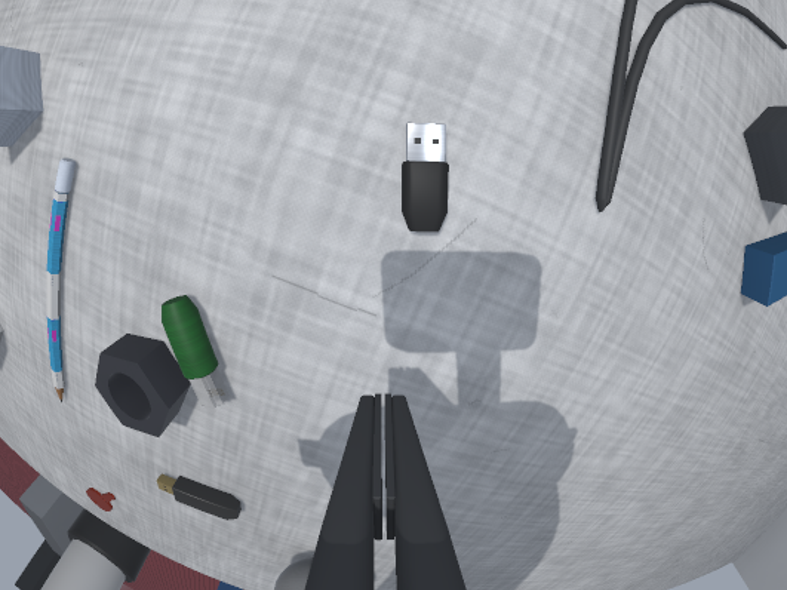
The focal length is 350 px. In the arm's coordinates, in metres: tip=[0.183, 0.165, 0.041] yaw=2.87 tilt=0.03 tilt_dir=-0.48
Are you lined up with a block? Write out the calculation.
Block: at (771, 266)
Going straight down, the gripper lands at: (385, 348)
Error right in the image ~ 0.183 m
Error up in the image ~ 0.041 m
Image right, in the arm's axes = (cos(yaw), sin(yaw)) = (cos(2.87), sin(2.87)) = (-0.963, 0.268)
Image up, in the arm's axes = (-sin(yaw), cos(yaw)) = (-0.268, -0.963)
Move = error right * image right + error up * image up = 0.183 * (-0.963, 0.268) + 0.041 * (-0.268, -0.963) = (-0.187, 0.010) m
Goal = tip + move = (0.183, 0.165) + (-0.187, 0.010) = (-0.004, 0.175) m
Distance to move = sqrt((-0.187)**2 + 0.010**2) = 0.187 m
Lined up (within 0.02 m)? 0.187 >= 0.02, so no
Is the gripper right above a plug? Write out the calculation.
Plug: at (424, 177)
Going straight down, the gripper lands at: (385, 348)
Error right in the image ~ 0.011 m
Error up in the image ~ 0.060 m
Image right, in the arm's axes = (cos(yaw), sin(yaw)) = (cos(2.87), sin(2.87)) = (-0.963, 0.268)
Image up, in the arm's axes = (-sin(yaw), cos(yaw)) = (-0.268, -0.963)
Move = error right * image right + error up * image up = 0.011 * (-0.963, 0.268) + 0.060 * (-0.268, -0.963) = (-0.027, -0.055) m
Goal = tip + move = (0.183, 0.165) + (-0.027, -0.055) = (0.156, 0.110) m
Distance to move = sqrt((-0.027)**2 + (-0.055)**2) = 0.061 m
Lined up (within 0.02 m)? 0.061 >= 0.02, so no
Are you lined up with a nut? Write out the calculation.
Nut: at (150, 375)
Going straight down, the gripper lands at: (385, 348)
Error right in the image ~ -0.092 m
Error up in the image ~ -0.008 m
Image right, in the arm's axes = (cos(yaw), sin(yaw)) = (cos(2.87), sin(2.87)) = (-0.963, 0.268)
Image up, in the arm's axes = (-sin(yaw), cos(yaw)) = (-0.268, -0.963)
Move = error right * image right + error up * image up = -0.092 * (-0.963, 0.268) + (-0.008) * (-0.268, -0.963) = (0.091, -0.017) m
Goal = tip + move = (0.183, 0.165) + (0.091, -0.017) = (0.274, 0.148) m
Distance to move = sqrt(0.091**2 + (-0.017)**2) = 0.093 m
Lined up (within 0.02 m)? 0.093 >= 0.02, so no
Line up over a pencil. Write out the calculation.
Pencil: at (55, 269)
Going straight down, the gripper lands at: (385, 348)
Error right in the image ~ -0.157 m
Error up in the image ~ 0.033 m
Image right, in the arm's axes = (cos(yaw), sin(yaw)) = (cos(2.87), sin(2.87)) = (-0.963, 0.268)
Image up, in the arm's axes = (-sin(yaw), cos(yaw)) = (-0.268, -0.963)
Move = error right * image right + error up * image up = -0.157 * (-0.963, 0.268) + 0.033 * (-0.268, -0.963) = (0.142, -0.074) m
Goal = tip + move = (0.183, 0.165) + (0.142, -0.074) = (0.325, 0.091) m
Distance to move = sqrt(0.142**2 + (-0.074)**2) = 0.160 m
Lined up before moving (within 0.02 m)? 0.160 >= 0.02, so no
